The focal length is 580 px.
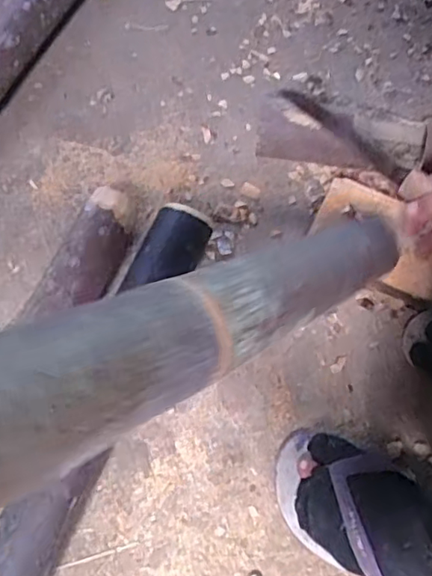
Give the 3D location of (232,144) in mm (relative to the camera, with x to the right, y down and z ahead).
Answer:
(22, -193, 764)

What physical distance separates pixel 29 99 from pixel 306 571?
679 mm

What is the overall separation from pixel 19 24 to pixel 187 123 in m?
0.26

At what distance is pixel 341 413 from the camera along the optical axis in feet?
2.13

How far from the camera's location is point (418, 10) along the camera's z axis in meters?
0.82

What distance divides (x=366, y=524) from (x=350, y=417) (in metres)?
0.12

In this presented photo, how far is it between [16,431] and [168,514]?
43.9 centimetres

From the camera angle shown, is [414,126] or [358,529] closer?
[358,529]

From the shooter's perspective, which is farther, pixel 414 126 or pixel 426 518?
pixel 414 126

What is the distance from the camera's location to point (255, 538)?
1.991 feet

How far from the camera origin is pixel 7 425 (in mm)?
216

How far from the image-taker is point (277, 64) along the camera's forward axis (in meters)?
0.81

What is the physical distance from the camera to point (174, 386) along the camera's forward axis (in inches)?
11.46

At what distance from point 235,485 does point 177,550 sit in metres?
0.08

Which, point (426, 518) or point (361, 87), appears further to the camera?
point (361, 87)

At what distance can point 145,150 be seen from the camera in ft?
2.51

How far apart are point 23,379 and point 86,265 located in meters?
0.42

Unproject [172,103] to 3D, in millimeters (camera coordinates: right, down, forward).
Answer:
(-61, -257, 793)

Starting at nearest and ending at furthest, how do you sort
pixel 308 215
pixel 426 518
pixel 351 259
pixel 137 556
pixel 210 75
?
pixel 351 259, pixel 426 518, pixel 137 556, pixel 308 215, pixel 210 75

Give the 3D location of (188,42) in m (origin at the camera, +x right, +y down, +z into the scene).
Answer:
(-0.040, -0.361, 0.828)

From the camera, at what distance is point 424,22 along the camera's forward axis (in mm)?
820

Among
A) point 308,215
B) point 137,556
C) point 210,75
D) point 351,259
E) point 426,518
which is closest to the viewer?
point 351,259

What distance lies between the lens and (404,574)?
0.55 metres
